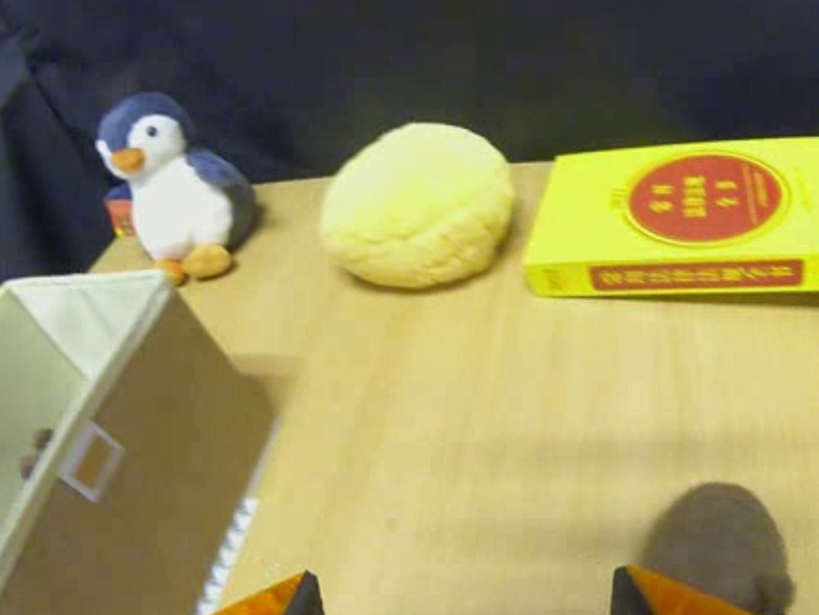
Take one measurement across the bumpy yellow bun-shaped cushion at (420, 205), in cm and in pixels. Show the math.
Real span ≈ 15.5 cm
Endpoints: (323, 205), (512, 205)
Span in pixels = 512 − 323 = 189 px
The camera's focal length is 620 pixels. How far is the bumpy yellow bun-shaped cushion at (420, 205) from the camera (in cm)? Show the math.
Distance = focal length × real span / span in pixels = 620 × 15.5 / 189 = 50.8 cm
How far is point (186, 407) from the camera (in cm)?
36.4
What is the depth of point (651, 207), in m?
0.486
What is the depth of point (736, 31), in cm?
52.9
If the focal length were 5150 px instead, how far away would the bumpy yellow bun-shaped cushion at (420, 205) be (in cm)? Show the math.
Distance = focal length × real span / span in pixels = 5150 × 15.5 / 189 = 422.4 cm
